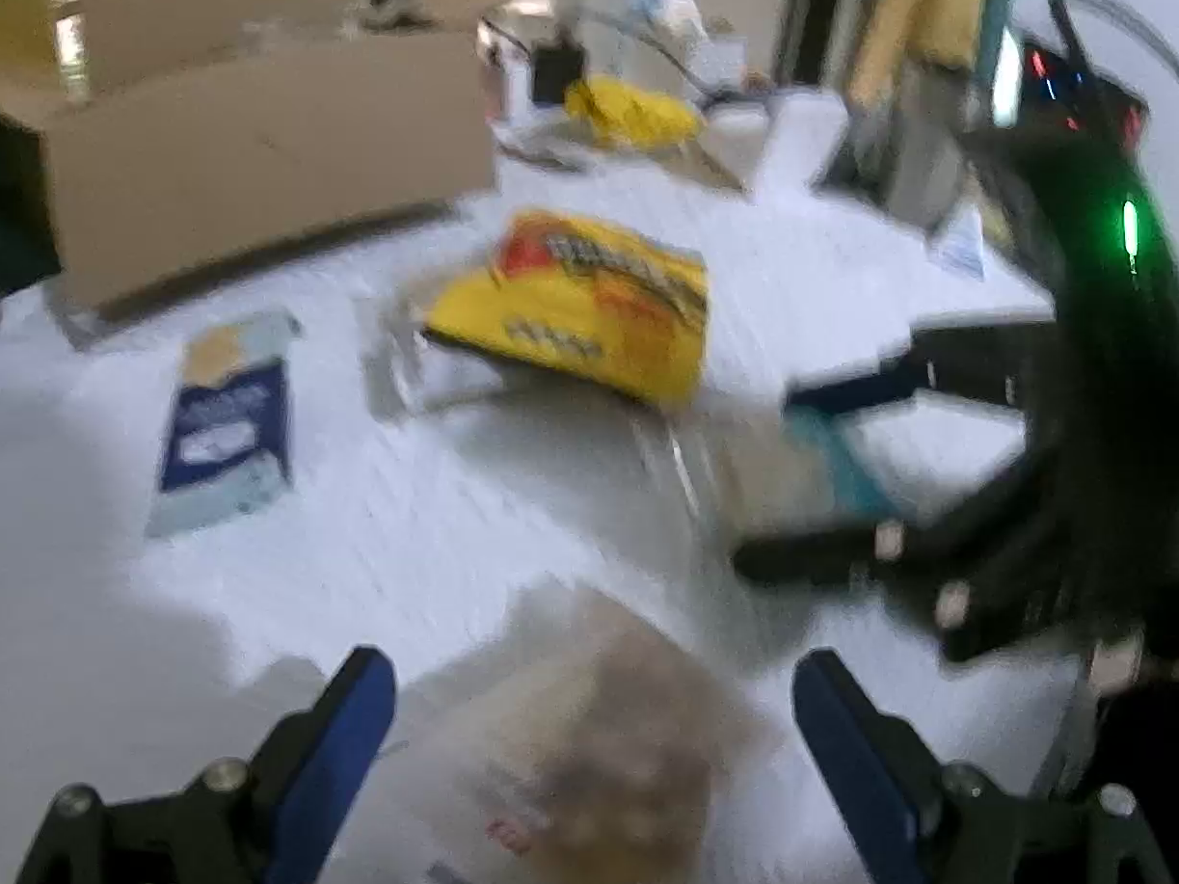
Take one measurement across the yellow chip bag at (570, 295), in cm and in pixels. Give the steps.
True span ≈ 9.8 cm
Edges: (481, 268), (705, 336)
Span in the image = √((705 - 481)² + (336 - 268)²) = 234 px
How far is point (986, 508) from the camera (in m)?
0.119
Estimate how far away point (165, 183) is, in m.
0.209
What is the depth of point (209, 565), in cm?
16.8
